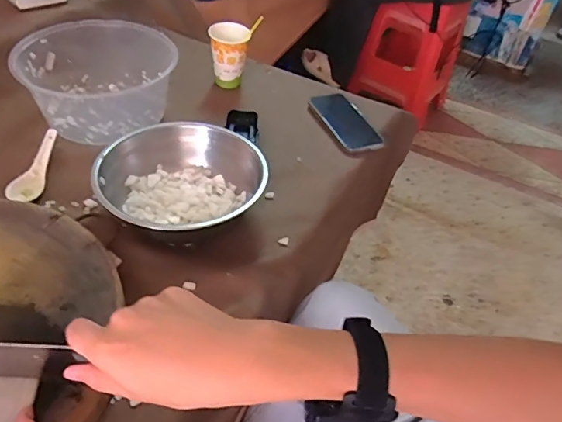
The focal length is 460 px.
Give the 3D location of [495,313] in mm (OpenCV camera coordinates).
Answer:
(646, 307, 1411)

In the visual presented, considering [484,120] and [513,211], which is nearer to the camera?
[513,211]

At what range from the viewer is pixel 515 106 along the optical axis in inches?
91.54

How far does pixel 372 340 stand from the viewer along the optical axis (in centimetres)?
33.7

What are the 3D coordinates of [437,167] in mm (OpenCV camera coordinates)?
(625, -172, 1864)

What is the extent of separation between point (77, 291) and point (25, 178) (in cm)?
23.7

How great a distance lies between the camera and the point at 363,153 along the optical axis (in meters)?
0.73

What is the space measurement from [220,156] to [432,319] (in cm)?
95.1

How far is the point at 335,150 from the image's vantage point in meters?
0.74

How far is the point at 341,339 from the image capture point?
1.093 feet

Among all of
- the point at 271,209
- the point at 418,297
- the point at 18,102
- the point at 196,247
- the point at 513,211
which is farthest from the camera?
the point at 513,211

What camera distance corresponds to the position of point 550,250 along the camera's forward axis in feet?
5.32

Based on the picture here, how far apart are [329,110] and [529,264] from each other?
113.3 centimetres

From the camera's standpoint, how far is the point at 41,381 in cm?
39.8

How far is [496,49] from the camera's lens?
2.44 m

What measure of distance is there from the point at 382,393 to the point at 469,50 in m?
2.52

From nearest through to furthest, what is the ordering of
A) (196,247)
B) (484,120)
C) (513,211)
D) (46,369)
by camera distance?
(46,369), (196,247), (513,211), (484,120)

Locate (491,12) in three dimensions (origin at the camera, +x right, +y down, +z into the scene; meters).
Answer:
(1.051, -0.992, 2.327)

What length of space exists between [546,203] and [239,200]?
1.58 meters

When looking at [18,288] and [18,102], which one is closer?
[18,288]

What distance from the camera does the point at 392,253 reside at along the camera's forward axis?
154.2 centimetres

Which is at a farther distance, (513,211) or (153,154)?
(513,211)

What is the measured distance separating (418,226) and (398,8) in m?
0.81
